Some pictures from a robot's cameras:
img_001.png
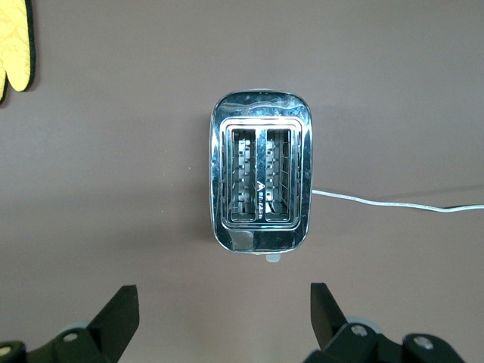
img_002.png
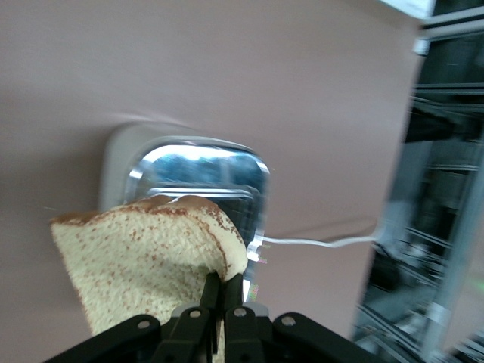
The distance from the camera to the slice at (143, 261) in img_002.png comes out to 6.6 in.
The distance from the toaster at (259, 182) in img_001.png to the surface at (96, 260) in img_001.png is 17.2 in.
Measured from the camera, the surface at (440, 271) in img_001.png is 25.4 in away.
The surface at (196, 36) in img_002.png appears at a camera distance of 16.4 in.
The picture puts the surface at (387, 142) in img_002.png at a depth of 27.4 in.
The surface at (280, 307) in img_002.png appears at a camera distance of 26.0 in.
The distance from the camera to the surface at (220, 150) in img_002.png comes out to 11.2 in.
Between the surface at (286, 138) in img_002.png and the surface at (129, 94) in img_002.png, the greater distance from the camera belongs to the surface at (286, 138) in img_002.png.
